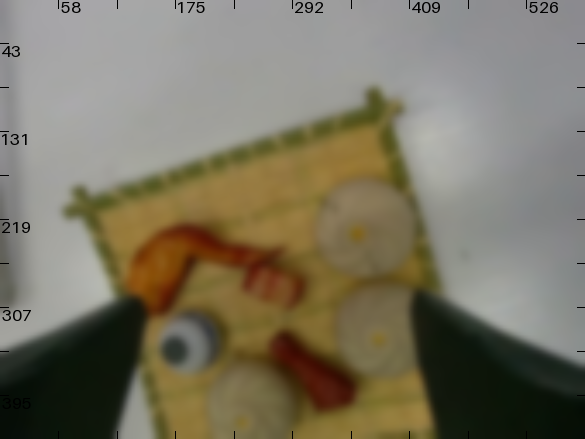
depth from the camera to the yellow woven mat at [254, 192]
About 0.301 meters
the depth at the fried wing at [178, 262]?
About 0.294 meters
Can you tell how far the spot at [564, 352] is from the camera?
About 0.278 meters
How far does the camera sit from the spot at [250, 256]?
About 0.296 meters
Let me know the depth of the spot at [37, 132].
About 0.332 meters
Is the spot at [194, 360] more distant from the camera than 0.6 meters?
No
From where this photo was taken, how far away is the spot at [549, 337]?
About 0.279 meters
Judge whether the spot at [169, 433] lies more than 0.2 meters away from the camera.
Yes
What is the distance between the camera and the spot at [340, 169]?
About 0.289 meters
